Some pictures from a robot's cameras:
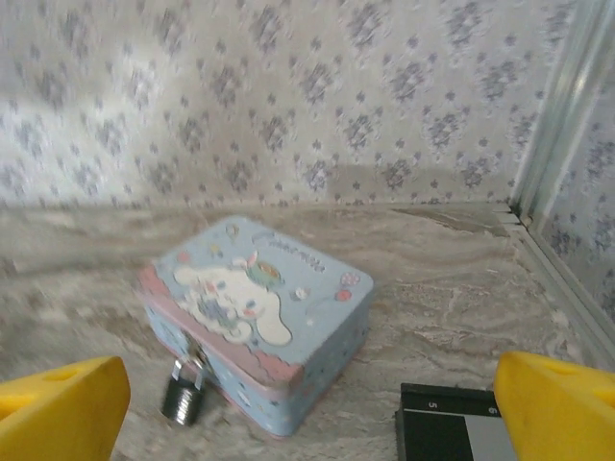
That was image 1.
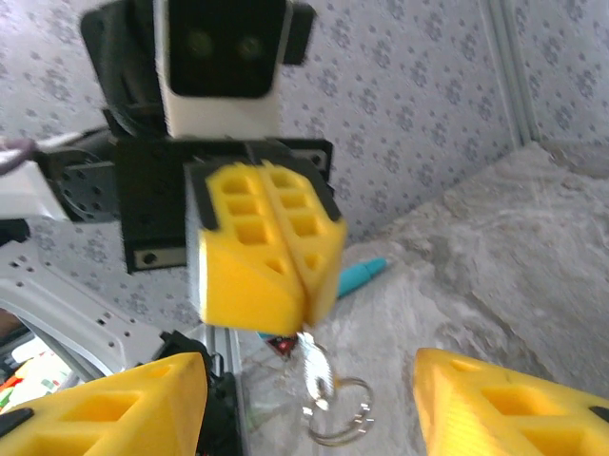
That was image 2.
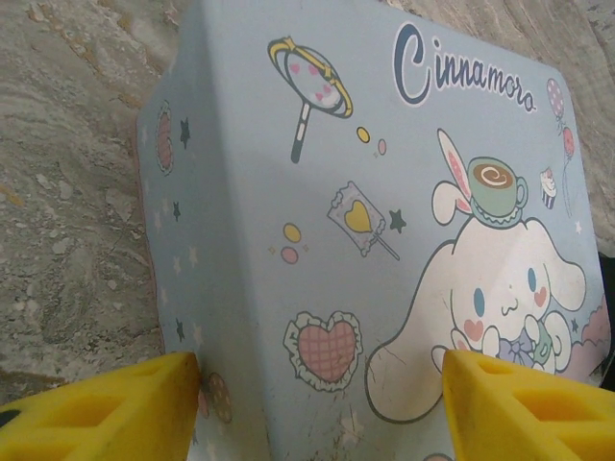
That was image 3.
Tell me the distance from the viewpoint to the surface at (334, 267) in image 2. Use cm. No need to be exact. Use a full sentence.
From the lens, the surface at (334, 267) in image 2 is about 12 centimetres away.
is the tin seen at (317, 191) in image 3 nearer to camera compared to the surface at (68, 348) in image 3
yes
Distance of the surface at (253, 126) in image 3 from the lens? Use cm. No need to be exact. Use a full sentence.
Seen from the camera, the surface at (253, 126) in image 3 lies at a depth of 7 centimetres.
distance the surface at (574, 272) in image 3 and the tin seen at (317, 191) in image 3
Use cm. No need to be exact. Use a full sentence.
The distance separating the surface at (574, 272) in image 3 and the tin seen at (317, 191) in image 3 is roughly 13 centimetres.
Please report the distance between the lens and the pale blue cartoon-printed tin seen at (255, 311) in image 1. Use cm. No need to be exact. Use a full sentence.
The pale blue cartoon-printed tin seen at (255, 311) in image 1 sits 29 centimetres from the camera.
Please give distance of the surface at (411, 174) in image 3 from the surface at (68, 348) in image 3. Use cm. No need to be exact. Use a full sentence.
distance from the surface at (411, 174) in image 3 to the surface at (68, 348) in image 3 is roughly 11 centimetres
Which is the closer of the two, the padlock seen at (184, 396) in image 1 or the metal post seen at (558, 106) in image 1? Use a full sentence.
Measured from the camera, the closer of the padlock seen at (184, 396) in image 1 and the metal post seen at (558, 106) in image 1 is the padlock.
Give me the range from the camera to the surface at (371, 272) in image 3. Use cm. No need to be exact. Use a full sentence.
The surface at (371, 272) in image 3 has a depth from the camera of 9 centimetres.
